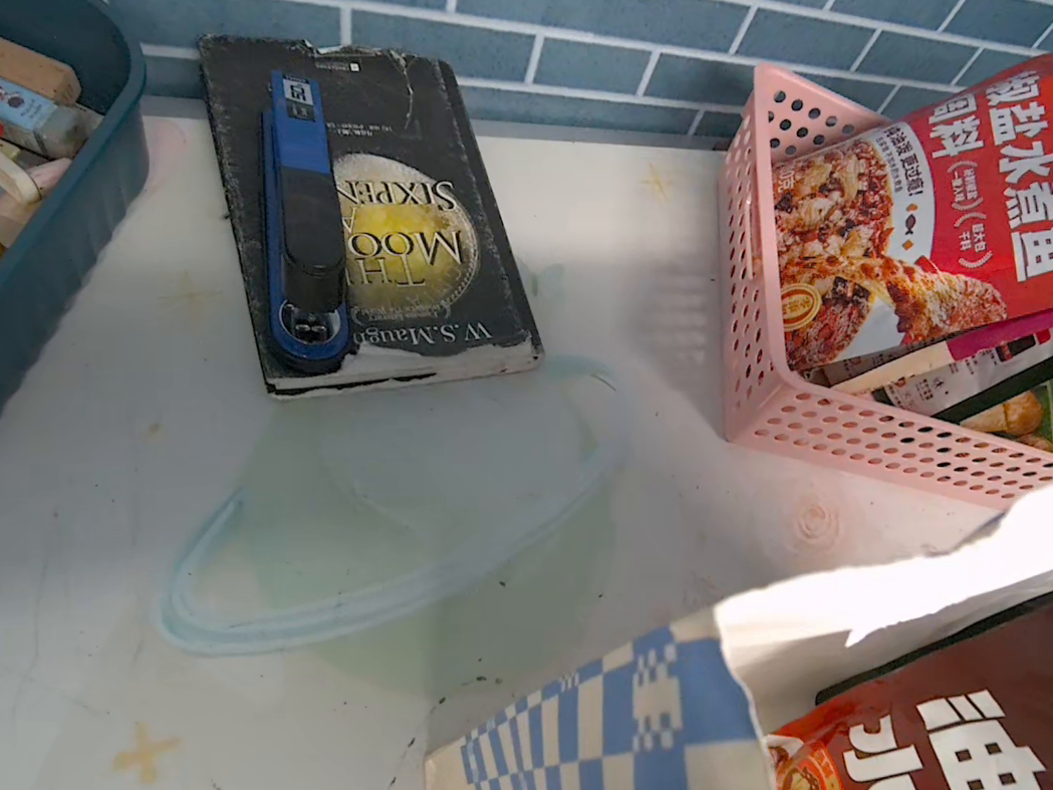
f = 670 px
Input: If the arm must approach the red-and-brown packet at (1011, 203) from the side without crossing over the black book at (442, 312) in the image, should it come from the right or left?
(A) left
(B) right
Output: B
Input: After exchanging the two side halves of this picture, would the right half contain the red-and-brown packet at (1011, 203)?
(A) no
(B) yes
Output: A
